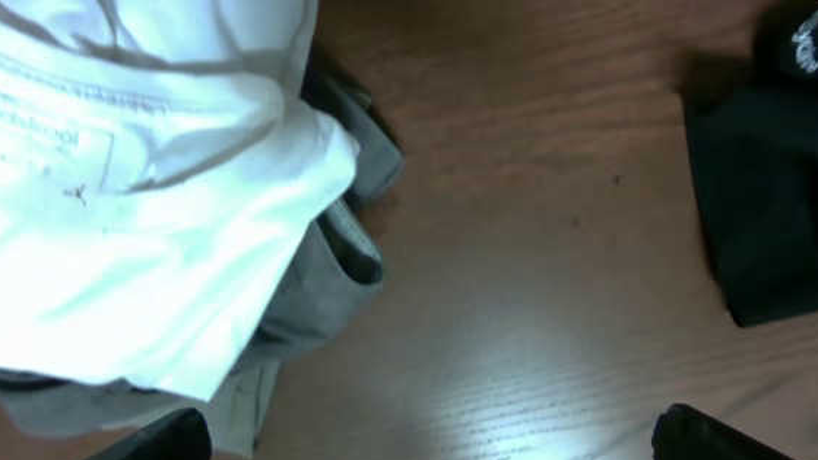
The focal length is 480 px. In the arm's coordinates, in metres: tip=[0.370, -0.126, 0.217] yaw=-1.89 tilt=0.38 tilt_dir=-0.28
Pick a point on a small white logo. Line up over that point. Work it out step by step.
Small white logo: pixel (814, 21)
Going straight down, the gripper lands at: (436, 288)
Error right in the image ~ 0.216 m
Error up in the image ~ 0.163 m
Image right, in the arm's axes = (cos(yaw), sin(yaw)) = (cos(-1.89), sin(-1.89)) = (-0.314, -0.949)
Image up, in the arm's axes = (-sin(yaw), cos(yaw)) = (0.949, -0.314)
Move = error right * image right + error up * image up = 0.216 * (-0.314, -0.949) + 0.163 * (0.949, -0.314) = (0.087, -0.256) m
Goal = tip + move = (0.370, -0.126) + (0.087, -0.256) = (0.457, -0.382) m
Length of the move = sqrt(0.087**2 + (-0.256)**2) = 0.270 m
Lined up to begin with (within 0.02 m)? 0.270 >= 0.02, so no
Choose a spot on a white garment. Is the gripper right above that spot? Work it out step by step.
White garment: pixel (155, 173)
Going straight down, the gripper lands at: (436, 288)
Error right in the image ~ -0.117 m
Error up in the image ~ 0.063 m
Image right, in the arm's axes = (cos(yaw), sin(yaw)) = (cos(-1.89), sin(-1.89)) = (-0.314, -0.949)
Image up, in the arm's axes = (-sin(yaw), cos(yaw)) = (0.949, -0.314)
Move = error right * image right + error up * image up = -0.117 * (-0.314, -0.949) + 0.063 * (0.949, -0.314) = (0.097, 0.091) m
Goal = tip + move = (0.370, -0.126) + (0.097, 0.091) = (0.467, -0.035) m
Length of the move = sqrt(0.097**2 + 0.091**2) = 0.133 m
Lined up (within 0.02 m)? 0.133 >= 0.02, so no
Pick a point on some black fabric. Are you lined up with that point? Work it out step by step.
Black fabric: pixel (790, 140)
Going straight down, the gripper lands at: (436, 288)
Error right in the image ~ 0.196 m
Error up in the image ~ 0.092 m
Image right, in the arm's axes = (cos(yaw), sin(yaw)) = (cos(-1.89), sin(-1.89)) = (-0.314, -0.949)
Image up, in the arm's axes = (-sin(yaw), cos(yaw)) = (0.949, -0.314)
Move = error right * image right + error up * image up = 0.196 * (-0.314, -0.949) + 0.092 * (0.949, -0.314) = (0.026, -0.215) m
Goal = tip + move = (0.370, -0.126) + (0.026, -0.215) = (0.396, -0.341) m
Length of the move = sqrt(0.026**2 + (-0.215)**2) = 0.217 m
Lined up (within 0.02 m)? 0.217 >= 0.02, so no
